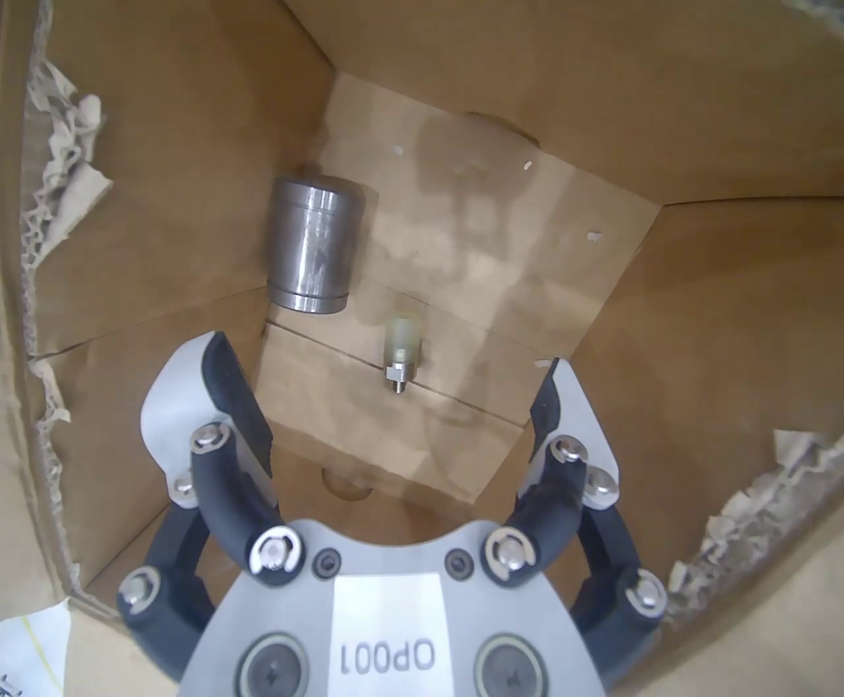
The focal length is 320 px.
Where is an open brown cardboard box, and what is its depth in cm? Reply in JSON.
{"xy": [658, 99], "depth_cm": 10.0}
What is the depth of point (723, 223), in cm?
13.5
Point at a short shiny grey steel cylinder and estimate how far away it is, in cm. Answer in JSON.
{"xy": [313, 249], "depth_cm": 17.5}
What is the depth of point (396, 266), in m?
0.219
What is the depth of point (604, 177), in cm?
18.1
